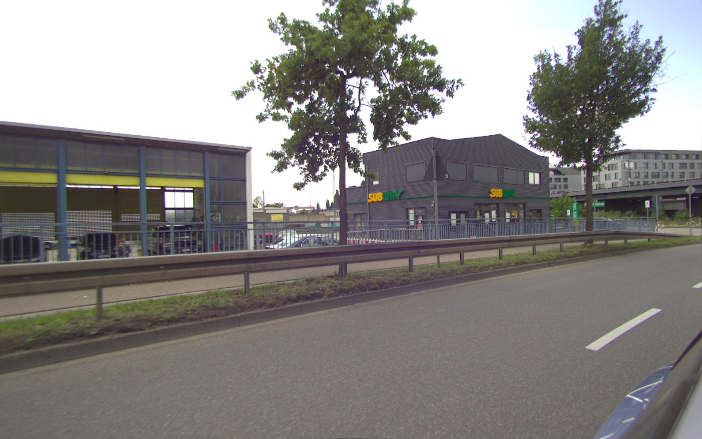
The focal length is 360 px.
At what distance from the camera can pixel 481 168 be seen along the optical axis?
2856 centimetres

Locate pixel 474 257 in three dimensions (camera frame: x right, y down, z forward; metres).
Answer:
(3.87, 1.24, 11.00)

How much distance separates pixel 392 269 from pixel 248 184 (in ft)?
48.3

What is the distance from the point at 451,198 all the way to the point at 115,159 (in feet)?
67.5

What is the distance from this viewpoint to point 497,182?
29805 mm

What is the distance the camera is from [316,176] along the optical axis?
772 cm

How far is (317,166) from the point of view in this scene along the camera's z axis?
8.17 m

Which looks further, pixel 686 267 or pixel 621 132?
pixel 621 132

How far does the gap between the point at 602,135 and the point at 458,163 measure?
14.0 meters

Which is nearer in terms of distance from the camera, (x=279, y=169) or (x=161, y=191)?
(x=279, y=169)

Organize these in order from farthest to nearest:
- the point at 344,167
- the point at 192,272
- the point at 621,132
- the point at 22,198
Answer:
1. the point at 22,198
2. the point at 621,132
3. the point at 344,167
4. the point at 192,272

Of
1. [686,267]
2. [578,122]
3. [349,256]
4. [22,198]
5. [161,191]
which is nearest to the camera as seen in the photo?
[349,256]

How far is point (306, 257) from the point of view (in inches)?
243

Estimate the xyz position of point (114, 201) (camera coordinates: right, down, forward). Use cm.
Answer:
(-1660, -97, 2595)

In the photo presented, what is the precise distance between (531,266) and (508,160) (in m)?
23.5

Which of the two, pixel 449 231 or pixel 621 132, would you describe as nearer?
pixel 449 231

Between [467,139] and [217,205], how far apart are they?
731 inches

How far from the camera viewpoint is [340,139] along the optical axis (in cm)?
758

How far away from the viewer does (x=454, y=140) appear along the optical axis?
26.4 m

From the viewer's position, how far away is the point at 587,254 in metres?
12.3

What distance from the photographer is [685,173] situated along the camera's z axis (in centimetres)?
5954

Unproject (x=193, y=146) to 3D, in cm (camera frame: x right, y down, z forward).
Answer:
(-821, -354, 1953)

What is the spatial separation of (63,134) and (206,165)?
6.20 metres
